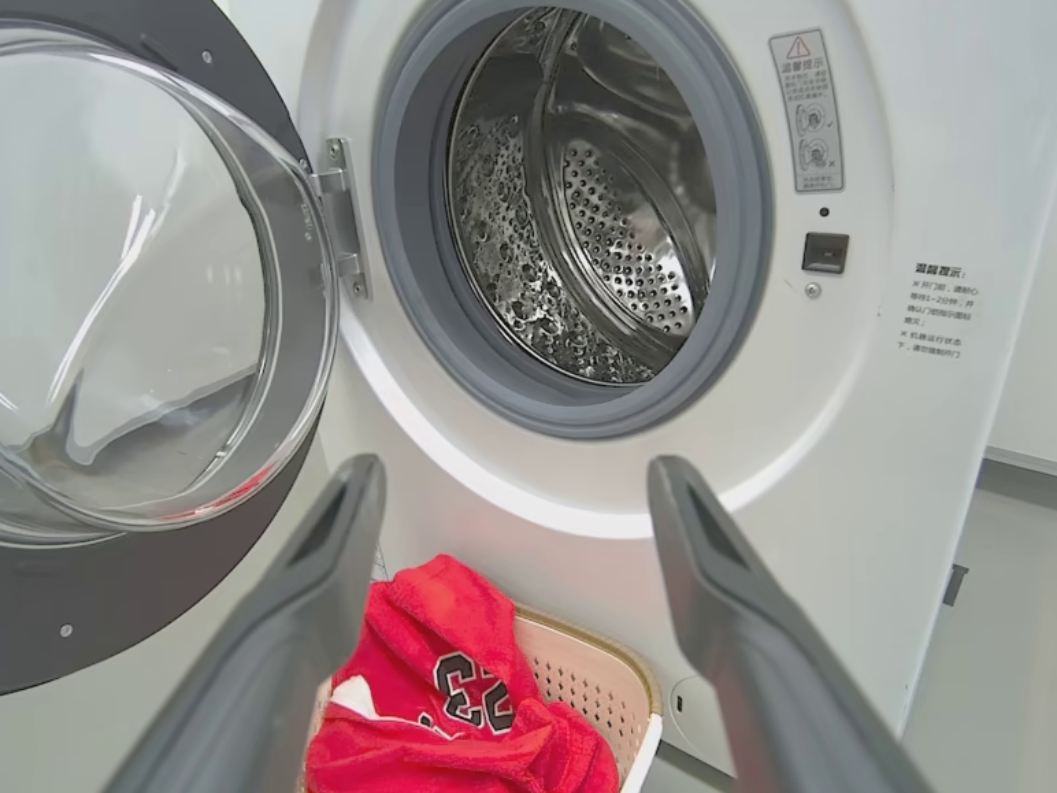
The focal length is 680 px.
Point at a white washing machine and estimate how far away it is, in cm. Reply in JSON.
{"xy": [627, 225], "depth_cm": 83.3}
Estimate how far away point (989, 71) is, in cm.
28.9
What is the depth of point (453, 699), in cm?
62.3
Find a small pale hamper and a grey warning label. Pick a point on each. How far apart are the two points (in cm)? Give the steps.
Small pale hamper: at (596, 677), depth ≈ 58.0 cm
Grey warning label: at (803, 63), depth ≈ 34.4 cm
Gap in the image plane ≈ 39.7 cm
Depth gap = 58.0 − 34.4 = 23.6 cm
Straight-line distance = √(gap in the image plane² + depth gap²) = √(39.7² + 23.6²) = 46.2 cm
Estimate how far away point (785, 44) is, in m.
0.344
